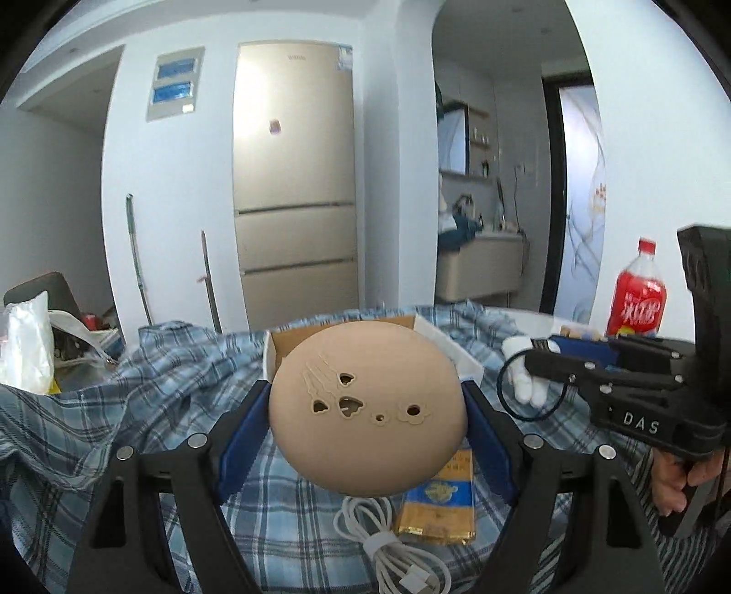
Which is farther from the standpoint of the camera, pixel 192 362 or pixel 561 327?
pixel 561 327

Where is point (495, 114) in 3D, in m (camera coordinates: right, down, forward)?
(1.116, -1.675, 1.810)

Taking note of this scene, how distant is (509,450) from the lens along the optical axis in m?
0.07

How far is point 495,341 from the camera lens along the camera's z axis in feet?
1.32

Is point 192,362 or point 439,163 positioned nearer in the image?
point 192,362

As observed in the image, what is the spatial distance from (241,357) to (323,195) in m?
0.91

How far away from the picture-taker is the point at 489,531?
5.77 inches

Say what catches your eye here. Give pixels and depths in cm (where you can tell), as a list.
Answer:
- hair tie (525, 379)
- red bottle (638, 296)
- fridge (295, 183): 105.4 cm
- coiled white cable (389, 543)
- gold-blue packet (438, 502): 16.5 cm
- blue plaid cloth (136, 411): 22.2 cm

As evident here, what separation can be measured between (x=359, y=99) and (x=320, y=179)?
926 millimetres

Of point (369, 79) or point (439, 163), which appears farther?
point (439, 163)

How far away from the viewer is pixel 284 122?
0.94m

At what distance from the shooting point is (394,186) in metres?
1.36

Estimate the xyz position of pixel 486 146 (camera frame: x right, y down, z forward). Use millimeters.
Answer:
(994, -1332, 1887)

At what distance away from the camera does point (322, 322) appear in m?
0.46

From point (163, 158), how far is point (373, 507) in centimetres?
183.0

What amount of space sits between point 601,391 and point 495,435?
88mm

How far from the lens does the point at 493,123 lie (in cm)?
183.6

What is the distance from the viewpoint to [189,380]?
0.30 meters
